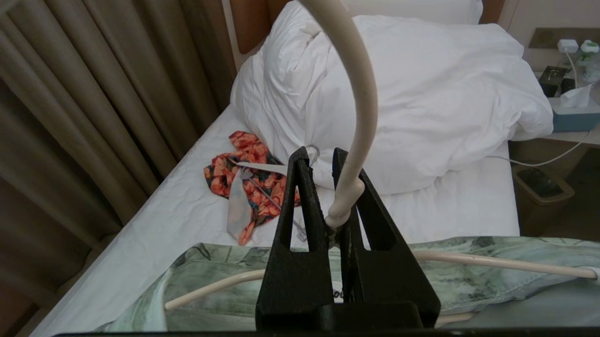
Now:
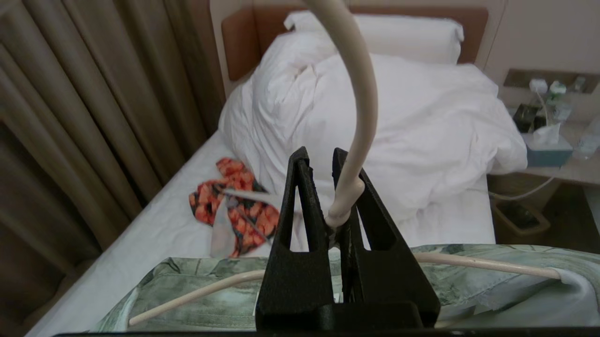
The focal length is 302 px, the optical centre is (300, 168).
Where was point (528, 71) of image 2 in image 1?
[556, 30]
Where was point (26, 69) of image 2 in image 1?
[38, 47]
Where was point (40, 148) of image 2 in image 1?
[57, 126]
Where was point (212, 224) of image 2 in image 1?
[227, 197]
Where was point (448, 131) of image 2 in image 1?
[468, 95]
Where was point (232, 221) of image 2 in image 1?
[247, 193]
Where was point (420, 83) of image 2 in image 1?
[439, 45]
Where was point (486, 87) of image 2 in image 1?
[510, 47]
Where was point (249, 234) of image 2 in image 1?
[264, 205]
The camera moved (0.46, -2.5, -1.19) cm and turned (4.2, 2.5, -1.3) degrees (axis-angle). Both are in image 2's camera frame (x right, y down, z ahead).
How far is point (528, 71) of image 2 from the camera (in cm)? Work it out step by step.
In image 1: (556, 30)
Lens distortion: small
Without the rotation = (556, 30) rotated by (-4.2, -2.5, 1.3) degrees = (530, 65)
Shift in y = 65 − 71 = -6 px, too small to triangulate
Estimated depth ≈ 140.0 cm
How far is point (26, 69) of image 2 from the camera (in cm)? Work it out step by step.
In image 1: (38, 47)
Lens distortion: small
Without the rotation = (38, 47) rotated by (-4.2, -2.5, 1.3) degrees = (24, 62)
Shift in y = 62 − 69 = -7 px, too small to triangulate
Estimated depth ≈ 126.5 cm
